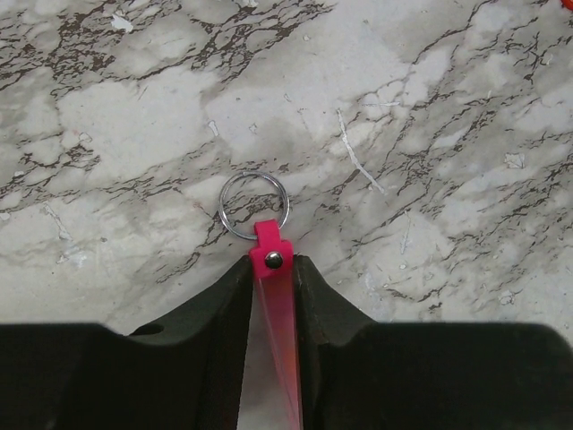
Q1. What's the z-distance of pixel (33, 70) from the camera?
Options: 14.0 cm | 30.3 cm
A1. 14.0 cm

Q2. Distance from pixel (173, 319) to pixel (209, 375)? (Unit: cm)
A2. 1.7 cm.

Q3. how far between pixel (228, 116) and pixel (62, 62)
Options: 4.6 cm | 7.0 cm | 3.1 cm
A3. 7.0 cm

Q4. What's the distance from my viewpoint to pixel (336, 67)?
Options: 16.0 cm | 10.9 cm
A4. 16.0 cm

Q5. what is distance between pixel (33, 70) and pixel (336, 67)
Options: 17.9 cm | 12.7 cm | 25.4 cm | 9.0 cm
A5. 12.7 cm

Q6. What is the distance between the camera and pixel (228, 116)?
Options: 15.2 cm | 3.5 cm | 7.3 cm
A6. 15.2 cm

